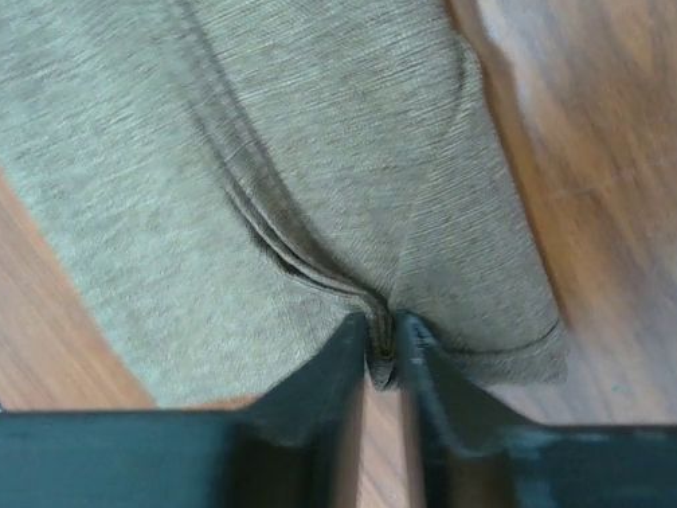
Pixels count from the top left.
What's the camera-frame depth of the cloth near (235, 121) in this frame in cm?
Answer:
14.4 centimetres.
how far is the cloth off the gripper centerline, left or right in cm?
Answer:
4.0 centimetres left.
